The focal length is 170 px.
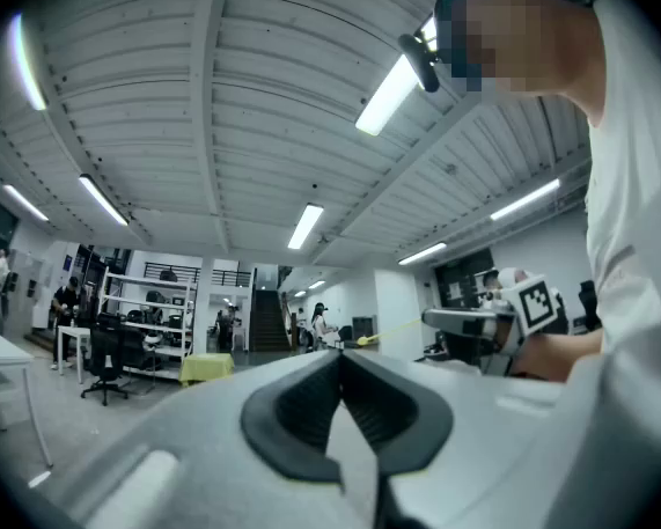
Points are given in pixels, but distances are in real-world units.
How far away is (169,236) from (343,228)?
3773mm

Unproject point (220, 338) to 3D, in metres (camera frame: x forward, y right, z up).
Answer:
(4.843, -3.553, -2.387)

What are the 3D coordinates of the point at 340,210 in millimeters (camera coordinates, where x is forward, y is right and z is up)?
(2763, 169, 887)

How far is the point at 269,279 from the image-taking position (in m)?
6.486

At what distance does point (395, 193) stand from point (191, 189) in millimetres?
2929

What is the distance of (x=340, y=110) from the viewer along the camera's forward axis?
127.8cm

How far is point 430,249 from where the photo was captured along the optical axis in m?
3.248

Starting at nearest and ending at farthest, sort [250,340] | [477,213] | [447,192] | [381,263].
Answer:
[447,192]
[477,213]
[381,263]
[250,340]

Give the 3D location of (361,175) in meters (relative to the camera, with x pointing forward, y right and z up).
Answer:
(2.059, 0.395, 1.134)

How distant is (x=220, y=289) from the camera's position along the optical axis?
6552mm

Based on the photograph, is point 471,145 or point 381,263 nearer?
point 471,145

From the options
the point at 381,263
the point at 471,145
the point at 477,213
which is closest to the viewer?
the point at 471,145

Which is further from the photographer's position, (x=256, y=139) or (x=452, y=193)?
(x=452, y=193)

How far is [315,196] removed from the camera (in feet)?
7.916

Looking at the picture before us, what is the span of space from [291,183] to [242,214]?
3.663 feet

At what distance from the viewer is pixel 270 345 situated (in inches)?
205.59

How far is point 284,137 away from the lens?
1.504 meters

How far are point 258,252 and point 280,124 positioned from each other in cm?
318.6

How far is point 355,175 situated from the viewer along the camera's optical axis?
2.065 metres

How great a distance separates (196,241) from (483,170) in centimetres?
545.1

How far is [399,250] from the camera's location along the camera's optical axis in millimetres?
4402

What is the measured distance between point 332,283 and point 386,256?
1.974m
